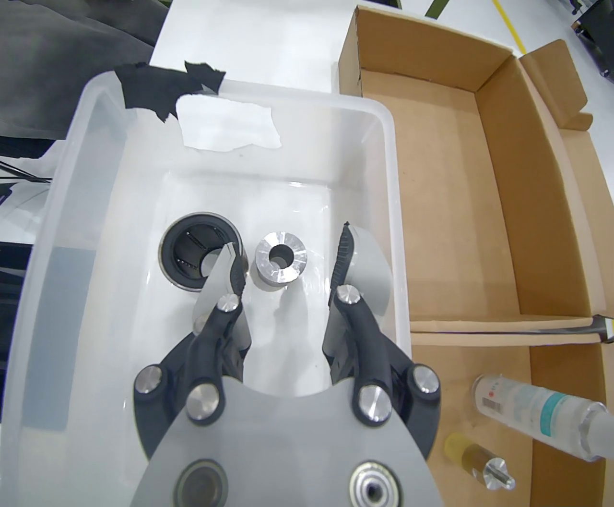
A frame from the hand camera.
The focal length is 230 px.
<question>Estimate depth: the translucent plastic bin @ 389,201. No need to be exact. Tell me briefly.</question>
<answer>The depth is 6 in.</answer>
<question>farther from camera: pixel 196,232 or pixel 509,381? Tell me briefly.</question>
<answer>Pixel 509,381, I'd say.</answer>
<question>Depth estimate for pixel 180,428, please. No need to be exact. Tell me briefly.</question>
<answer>2 in or so.</answer>
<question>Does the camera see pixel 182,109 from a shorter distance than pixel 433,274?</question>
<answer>Yes</answer>
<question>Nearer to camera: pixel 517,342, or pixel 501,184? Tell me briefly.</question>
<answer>Pixel 517,342.</answer>
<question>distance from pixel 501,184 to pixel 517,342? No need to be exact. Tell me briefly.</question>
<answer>roughly 8 in</answer>
